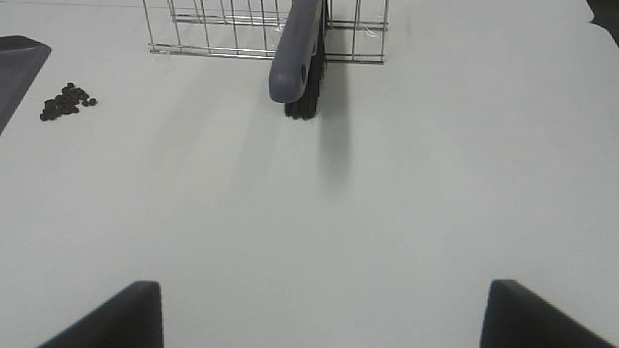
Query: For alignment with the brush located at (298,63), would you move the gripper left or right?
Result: left
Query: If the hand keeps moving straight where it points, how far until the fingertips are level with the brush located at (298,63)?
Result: about 309 mm
